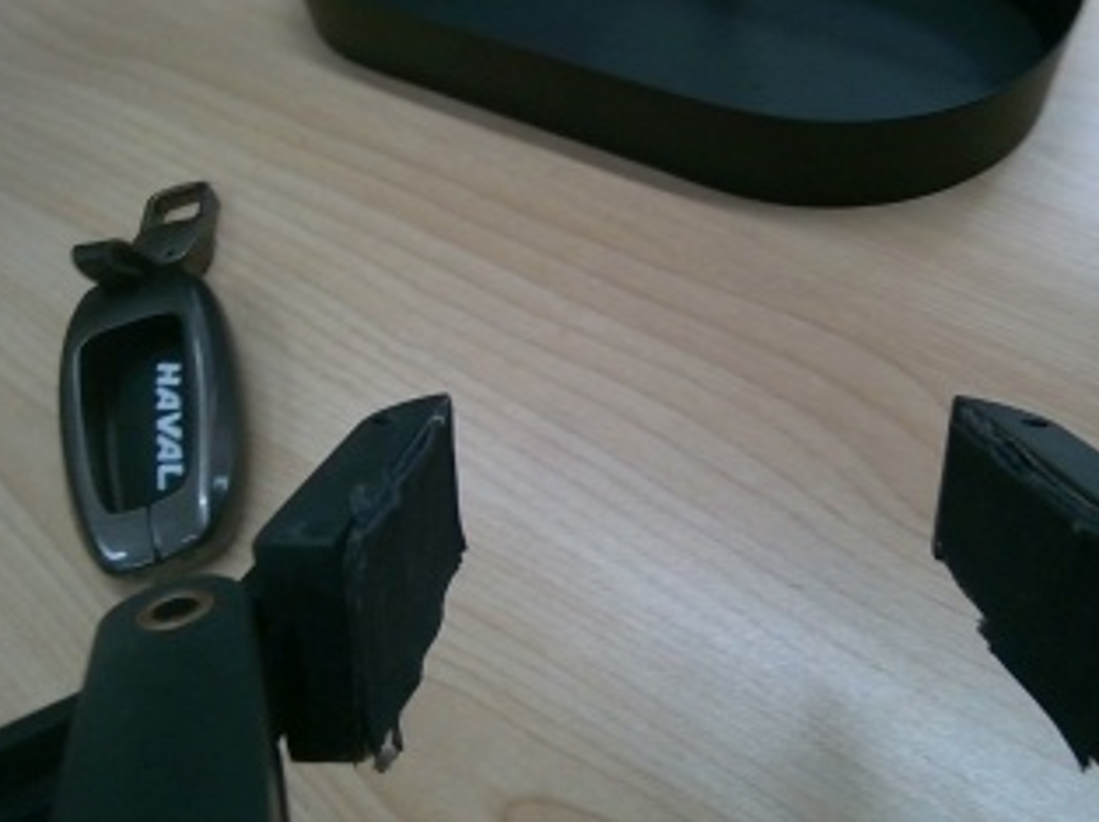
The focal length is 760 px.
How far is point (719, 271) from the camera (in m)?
0.209
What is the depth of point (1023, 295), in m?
0.196
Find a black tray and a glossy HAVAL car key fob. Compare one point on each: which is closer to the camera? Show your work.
Black tray: pixel (831, 96), depth ≈ 24.6 cm
Glossy HAVAL car key fob: pixel (152, 407), depth ≈ 18.6 cm
Depths: 18.6 < 24.6
Closer to the camera: glossy HAVAL car key fob
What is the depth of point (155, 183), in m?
0.253
